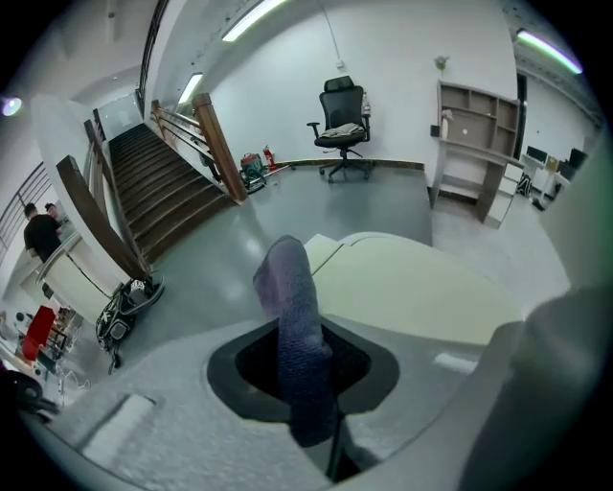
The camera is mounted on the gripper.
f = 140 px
> Looking at this photo, is the spot at <264, 147> or the spot at <200, 228> farther from where the picture was taken?
[A] the spot at <200, 228> [B] the spot at <264, 147>
[B]
> distance from camera to the spot at <272, 182>?
[A] 3 feet [B] 2 feet [C] 11 feet [D] 6 feet
[D]
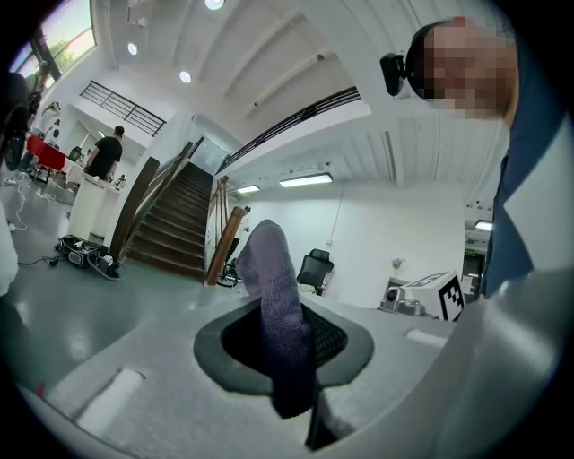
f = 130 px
> Looking at this photo, is the spot at <352, 179> or the spot at <353, 227> farther from where the picture was taken?
[A] the spot at <353, 227> [B] the spot at <352, 179>
[B]
> distance from camera to the spot at <278, 151>?
[A] 13 feet [B] 7 feet
[B]
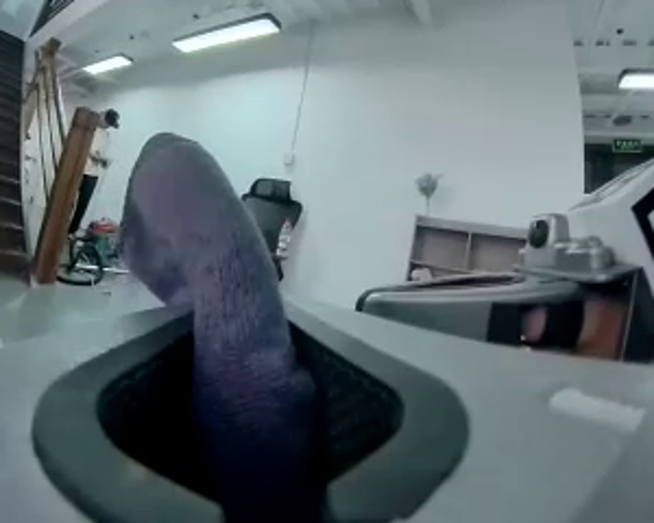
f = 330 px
> distance from camera to the spot at <83, 317>?
[A] 1 foot [B] 3 feet [C] 6 feet
[C]
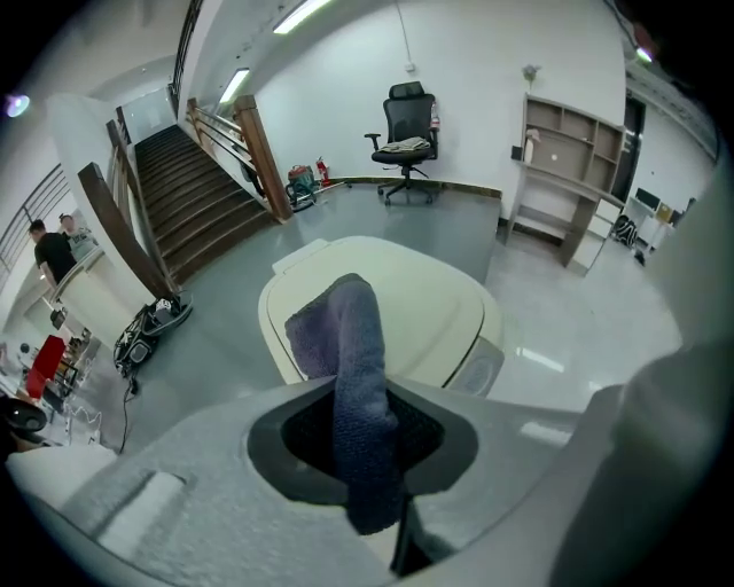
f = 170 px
> distance from camera to the spot at <357, 174>?
[A] 11 feet [B] 24 feet [C] 7 feet [D] 16 feet
[C]
